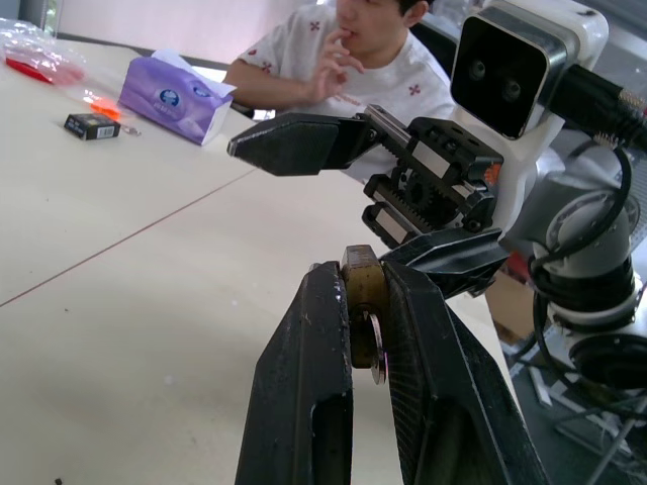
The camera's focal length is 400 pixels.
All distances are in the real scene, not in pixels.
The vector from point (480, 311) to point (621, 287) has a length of 29.2 cm.
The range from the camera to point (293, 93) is 86.4 cm.
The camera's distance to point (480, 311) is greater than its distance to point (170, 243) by 21.5 cm.
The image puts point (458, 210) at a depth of 16.2 cm.
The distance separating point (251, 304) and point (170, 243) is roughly 8.7 cm.
